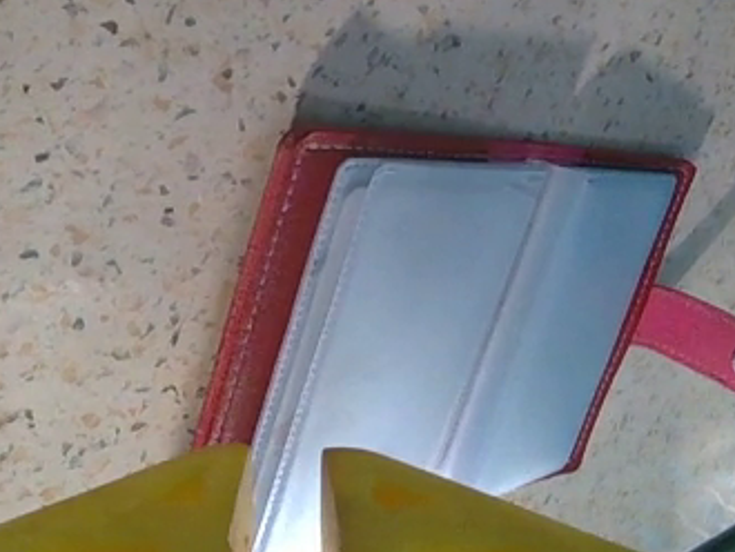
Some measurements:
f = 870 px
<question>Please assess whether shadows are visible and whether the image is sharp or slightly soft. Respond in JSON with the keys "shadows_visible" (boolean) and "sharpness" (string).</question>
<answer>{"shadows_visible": true, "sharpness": "slightly soft"}</answer>
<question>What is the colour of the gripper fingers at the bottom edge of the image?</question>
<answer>Olive yellow</answer>
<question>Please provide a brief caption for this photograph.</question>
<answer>Open card holder on a speckled surface</answer>
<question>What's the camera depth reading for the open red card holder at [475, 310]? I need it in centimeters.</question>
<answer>The open red card holder at [475, 310] sits 20.3 cm from the camera.</answer>
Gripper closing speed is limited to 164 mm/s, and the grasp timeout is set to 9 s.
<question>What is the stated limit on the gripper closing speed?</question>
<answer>164 mm/s</answer>
